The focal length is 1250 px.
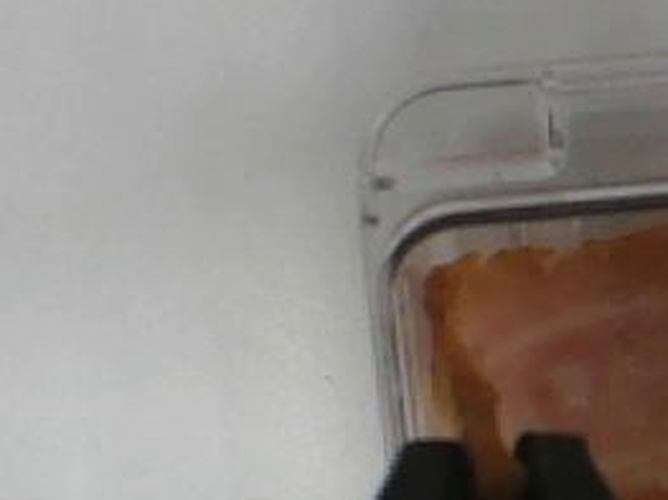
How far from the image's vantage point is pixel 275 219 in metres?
0.178

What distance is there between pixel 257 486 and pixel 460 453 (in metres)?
0.081

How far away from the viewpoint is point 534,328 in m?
0.173

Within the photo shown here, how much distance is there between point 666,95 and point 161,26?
0.229ft

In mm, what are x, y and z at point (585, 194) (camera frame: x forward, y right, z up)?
(173, 35, 8)

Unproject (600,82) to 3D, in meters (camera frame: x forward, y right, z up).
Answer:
(0.170, 0.037, 0.023)

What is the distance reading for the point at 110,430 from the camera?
18.9 centimetres

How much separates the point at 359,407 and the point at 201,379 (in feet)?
0.076

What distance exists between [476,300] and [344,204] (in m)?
0.023

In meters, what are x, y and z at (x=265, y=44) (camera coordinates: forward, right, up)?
(0.172, -0.009, 0.028)

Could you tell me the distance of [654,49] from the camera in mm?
169

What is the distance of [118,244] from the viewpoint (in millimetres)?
181

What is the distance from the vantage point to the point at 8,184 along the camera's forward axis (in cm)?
17.9

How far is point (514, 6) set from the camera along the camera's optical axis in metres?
0.168

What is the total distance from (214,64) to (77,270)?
3.5 centimetres

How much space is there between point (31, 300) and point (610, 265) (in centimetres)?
8.2

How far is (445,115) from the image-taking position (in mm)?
173

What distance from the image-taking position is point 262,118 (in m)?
0.174
